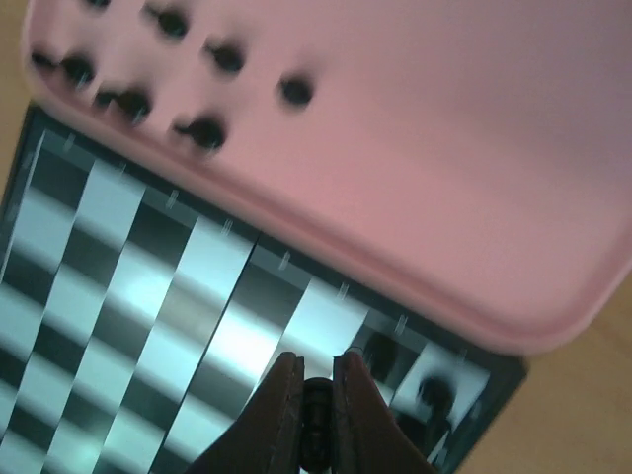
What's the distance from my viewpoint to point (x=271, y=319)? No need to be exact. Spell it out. twenty centimetres
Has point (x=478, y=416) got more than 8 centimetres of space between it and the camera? yep
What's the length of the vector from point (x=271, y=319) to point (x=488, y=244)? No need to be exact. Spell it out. eleven centimetres
